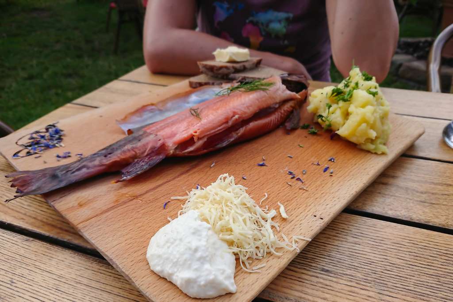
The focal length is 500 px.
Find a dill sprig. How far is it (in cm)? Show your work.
Position in the image: (247, 87)
Endpoints: (215, 93), (274, 82)
Apparent size = sqrt((274 - 215)^2 + (93 - 82)^2) = 60 px
Real size: about 6.2 cm
Distance from the camera = focal length * real size / apparent size = 500 * 6.2 / 60 = 51.7 cm
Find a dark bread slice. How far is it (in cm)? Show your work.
Position in the image: (227, 67)
Endpoints: (200, 70), (260, 63)
Apparent size = sqrt((260 - 200)^2 + (70 - 63)^2) = 60 px
Real size: about 7.3 cm
Distance from the camera = focal length * real size / apparent size = 500 * 7.3 / 60 = 60.8 cm
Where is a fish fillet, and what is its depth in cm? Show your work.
Position in the image: (174, 137)
Endpoints: (17, 189), (305, 94)
Apparent size = sqrt((305 - 17)^2 + (189 - 94)^2) = 303 px
Real size: about 28.8 cm
Distance from the camera = focal length * real size / apparent size = 500 * 28.8 / 303 = 47.5 cm
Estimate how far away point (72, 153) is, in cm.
48.8
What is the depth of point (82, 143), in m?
0.50
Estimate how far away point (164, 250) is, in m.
0.36
